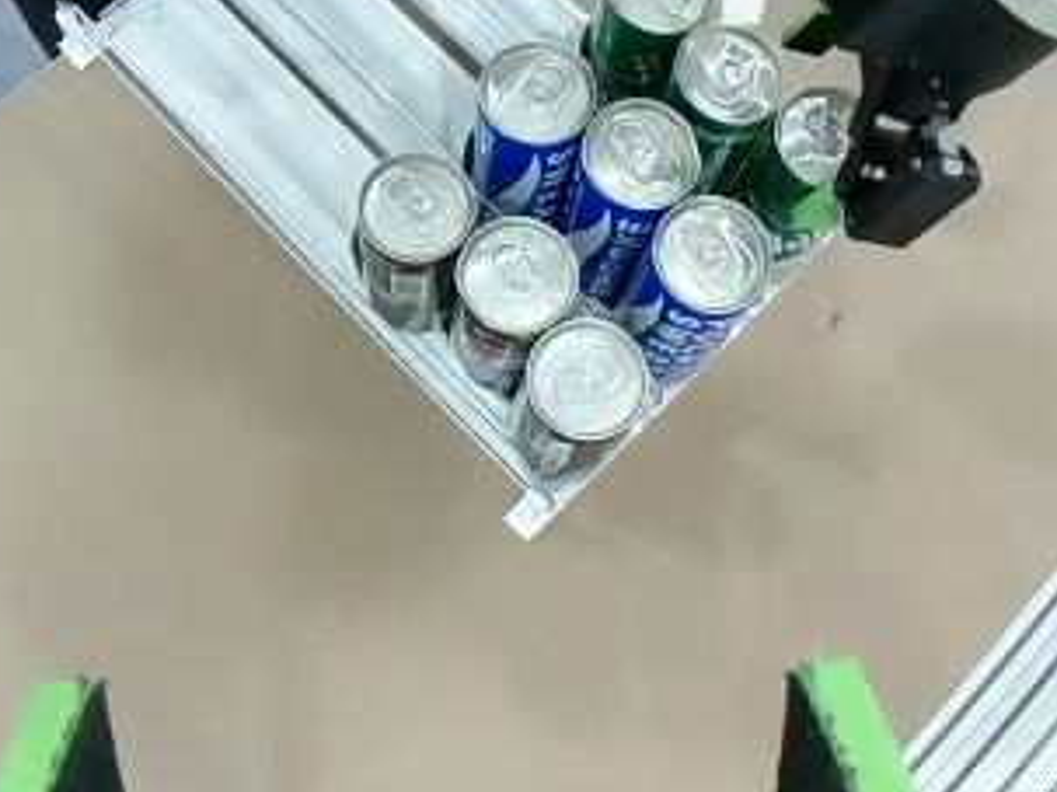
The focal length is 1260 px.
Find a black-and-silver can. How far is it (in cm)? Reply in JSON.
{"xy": [420, 204], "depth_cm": 53.9}
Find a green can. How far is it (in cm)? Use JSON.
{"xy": [790, 172], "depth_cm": 53.0}
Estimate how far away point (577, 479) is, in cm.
62.2
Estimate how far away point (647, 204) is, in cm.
52.2
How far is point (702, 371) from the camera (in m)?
0.650
